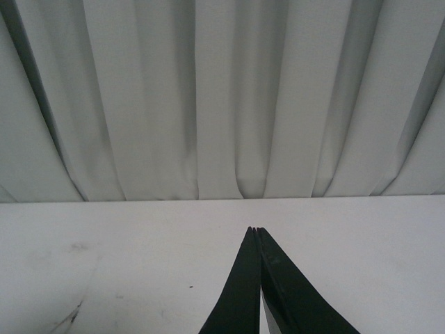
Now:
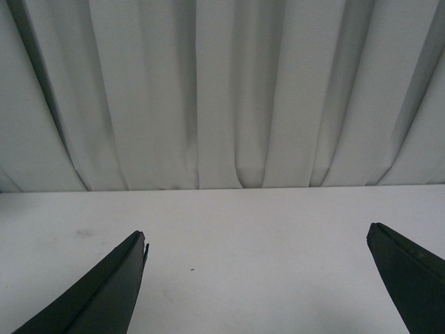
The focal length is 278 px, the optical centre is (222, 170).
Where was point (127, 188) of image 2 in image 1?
[125, 199]
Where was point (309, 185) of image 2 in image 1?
[312, 195]
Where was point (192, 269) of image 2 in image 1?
[191, 286]
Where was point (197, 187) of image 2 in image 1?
[197, 197]
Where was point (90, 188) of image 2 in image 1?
[86, 199]
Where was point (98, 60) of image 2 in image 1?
[94, 68]
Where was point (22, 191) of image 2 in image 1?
[16, 201]
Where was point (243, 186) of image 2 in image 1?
[243, 197]
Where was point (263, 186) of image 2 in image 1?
[265, 196]
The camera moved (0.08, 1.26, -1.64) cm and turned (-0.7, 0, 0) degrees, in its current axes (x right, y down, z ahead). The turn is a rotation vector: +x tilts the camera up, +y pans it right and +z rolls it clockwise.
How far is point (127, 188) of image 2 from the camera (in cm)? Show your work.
Same point in image 1: (125, 199)
Lens distortion: small
Without the rotation = (125, 199) rotated by (0.7, 0, 0) degrees = (125, 196)
Parallax in y = 196 − 188 = 8 px, too small to triangulate
Depth by eye ≈ 57.5 cm
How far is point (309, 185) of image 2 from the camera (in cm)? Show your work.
Same point in image 1: (312, 195)
Lens distortion: small
Without the rotation = (312, 195) rotated by (0.7, 0, 0) degrees = (312, 192)
Parallax in y = 192 − 185 = 7 px, too small to triangulate
Depth by eye ≈ 58.1 cm
